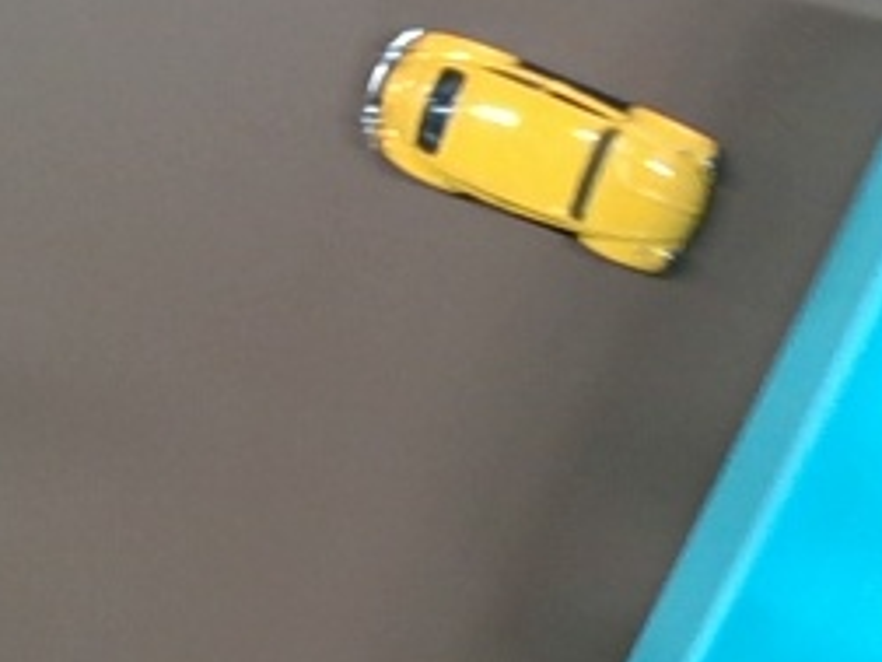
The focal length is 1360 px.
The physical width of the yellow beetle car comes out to 5 cm.
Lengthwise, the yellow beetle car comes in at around 11 cm.
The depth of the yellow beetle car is 41 cm.
